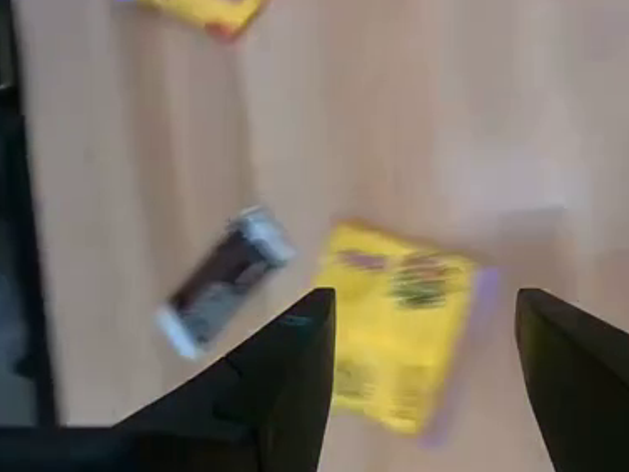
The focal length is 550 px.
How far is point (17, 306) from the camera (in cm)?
30.5
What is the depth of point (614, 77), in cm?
20.7
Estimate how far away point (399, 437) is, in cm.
23.7
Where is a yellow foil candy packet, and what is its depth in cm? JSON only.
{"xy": [402, 284], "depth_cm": 22.8}
